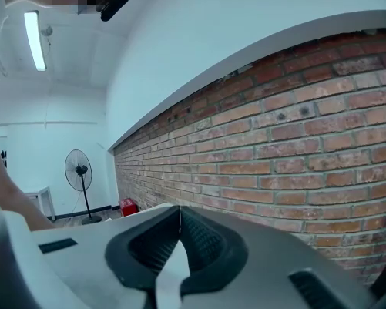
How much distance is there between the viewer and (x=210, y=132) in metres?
0.565

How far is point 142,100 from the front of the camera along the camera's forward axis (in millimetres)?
767

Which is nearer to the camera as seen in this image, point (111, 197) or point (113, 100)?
point (113, 100)

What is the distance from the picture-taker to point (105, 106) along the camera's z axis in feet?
7.089

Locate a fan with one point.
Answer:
(80, 169)

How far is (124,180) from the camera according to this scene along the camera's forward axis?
5.627 ft

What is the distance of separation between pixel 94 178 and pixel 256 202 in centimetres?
278.8

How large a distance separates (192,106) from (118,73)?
159.9cm

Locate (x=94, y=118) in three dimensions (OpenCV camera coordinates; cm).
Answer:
(-217.4, -78.0, 200.8)

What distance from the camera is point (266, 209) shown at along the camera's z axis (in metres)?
0.407

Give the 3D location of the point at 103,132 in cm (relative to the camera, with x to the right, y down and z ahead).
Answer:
(-198.8, -47.4, 214.0)

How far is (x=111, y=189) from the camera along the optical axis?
2.150m

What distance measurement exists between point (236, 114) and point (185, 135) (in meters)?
0.322

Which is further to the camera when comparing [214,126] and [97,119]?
[97,119]

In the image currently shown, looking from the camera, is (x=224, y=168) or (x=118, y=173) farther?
(x=118, y=173)

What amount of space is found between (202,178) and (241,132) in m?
0.304

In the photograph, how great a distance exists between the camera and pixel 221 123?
1.694 feet

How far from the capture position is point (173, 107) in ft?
2.433
